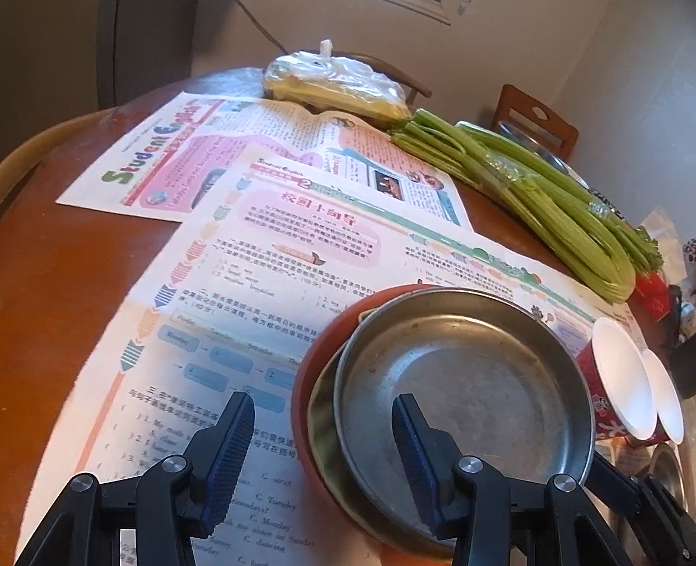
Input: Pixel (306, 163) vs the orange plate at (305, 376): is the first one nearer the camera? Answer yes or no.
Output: no
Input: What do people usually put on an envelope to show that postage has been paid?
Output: A postage stamp
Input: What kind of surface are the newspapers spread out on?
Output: They are spread out on a brown wooden table.
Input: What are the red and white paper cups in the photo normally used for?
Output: They are normally used for holding drinks.
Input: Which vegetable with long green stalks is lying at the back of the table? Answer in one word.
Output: Celery
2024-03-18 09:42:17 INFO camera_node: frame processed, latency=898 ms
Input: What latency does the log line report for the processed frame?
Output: The log line reports a latency of 898 ms.
